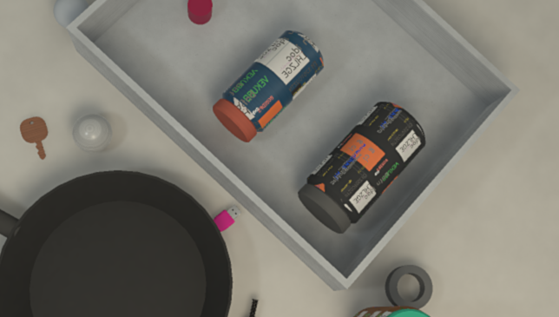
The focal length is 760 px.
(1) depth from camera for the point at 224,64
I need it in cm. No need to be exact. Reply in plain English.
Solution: The depth is 88 centimeters.
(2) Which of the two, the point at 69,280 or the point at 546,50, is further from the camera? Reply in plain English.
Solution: I think the point at 546,50.
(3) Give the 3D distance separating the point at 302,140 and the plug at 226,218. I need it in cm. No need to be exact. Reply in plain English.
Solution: ~13 centimeters
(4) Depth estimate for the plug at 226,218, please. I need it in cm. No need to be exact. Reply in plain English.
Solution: Looks like 84 centimeters.
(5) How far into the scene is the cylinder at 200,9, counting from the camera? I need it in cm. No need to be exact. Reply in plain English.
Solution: Around 87 centimeters.
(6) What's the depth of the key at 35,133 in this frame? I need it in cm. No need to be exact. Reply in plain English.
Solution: 84 centimeters or so.
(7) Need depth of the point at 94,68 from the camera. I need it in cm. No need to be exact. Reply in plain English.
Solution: Estimated at 87 centimeters.
